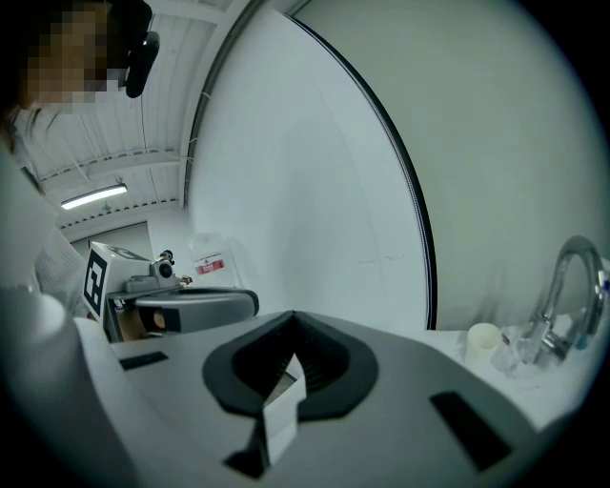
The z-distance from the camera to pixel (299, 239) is 47.8 cm.
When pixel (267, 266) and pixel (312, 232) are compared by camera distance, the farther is pixel (267, 266).
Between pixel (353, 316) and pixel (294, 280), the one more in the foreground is pixel (353, 316).
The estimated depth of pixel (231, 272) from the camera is 93.1 cm.
